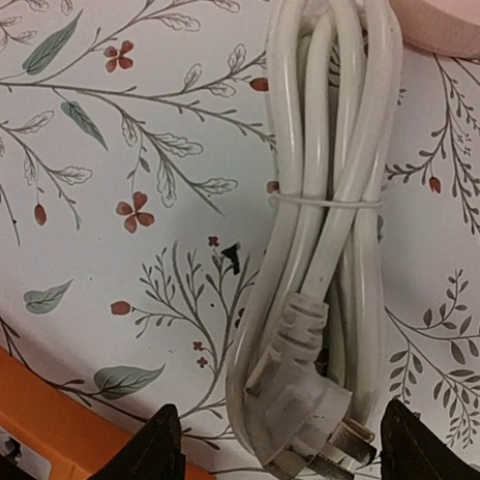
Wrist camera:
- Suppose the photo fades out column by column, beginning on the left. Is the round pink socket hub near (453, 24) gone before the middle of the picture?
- no
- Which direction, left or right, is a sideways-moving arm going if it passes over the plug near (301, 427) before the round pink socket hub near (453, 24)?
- right
